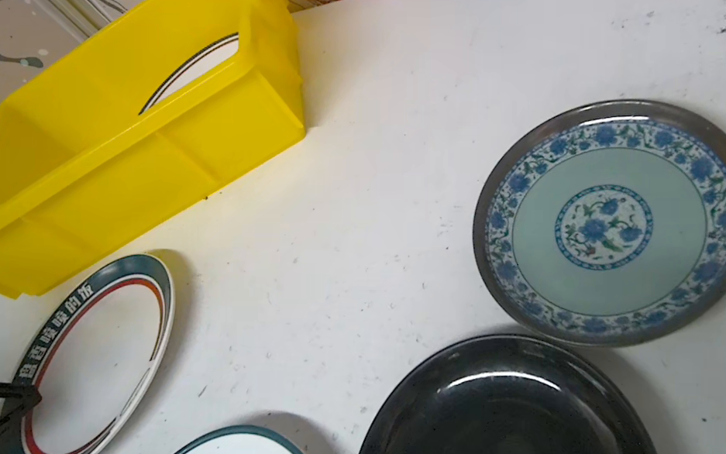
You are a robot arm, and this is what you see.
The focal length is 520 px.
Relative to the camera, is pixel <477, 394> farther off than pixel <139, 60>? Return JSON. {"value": false}
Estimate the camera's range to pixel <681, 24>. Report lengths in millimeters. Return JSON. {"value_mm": 332}
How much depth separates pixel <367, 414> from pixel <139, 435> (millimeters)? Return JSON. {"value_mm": 90}
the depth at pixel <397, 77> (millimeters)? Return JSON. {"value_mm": 466}
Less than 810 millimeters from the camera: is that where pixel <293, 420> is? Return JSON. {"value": true}
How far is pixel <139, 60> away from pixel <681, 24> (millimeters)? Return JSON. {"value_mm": 556}
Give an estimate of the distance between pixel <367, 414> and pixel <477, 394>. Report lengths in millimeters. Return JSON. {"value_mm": 74}
